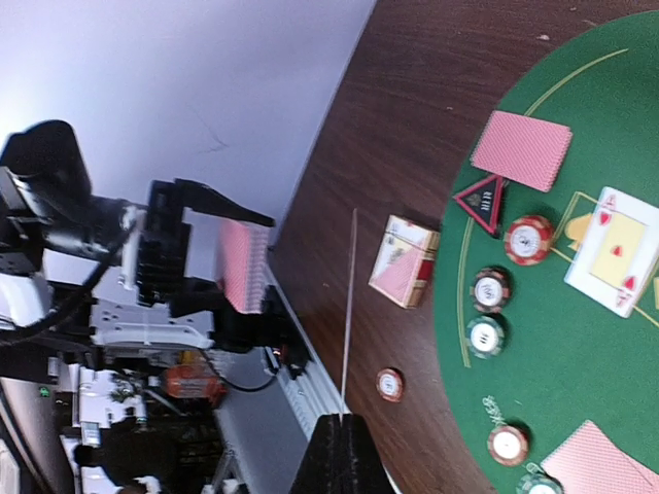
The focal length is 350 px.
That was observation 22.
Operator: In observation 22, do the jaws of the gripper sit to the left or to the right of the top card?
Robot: left
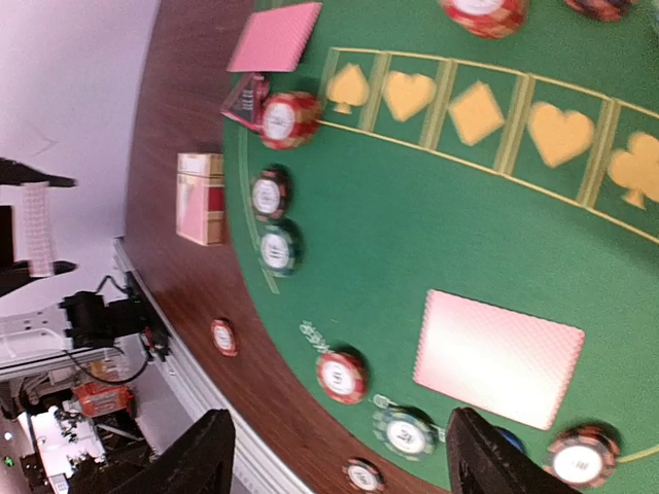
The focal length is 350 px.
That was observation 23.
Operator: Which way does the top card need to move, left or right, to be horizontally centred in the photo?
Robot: left
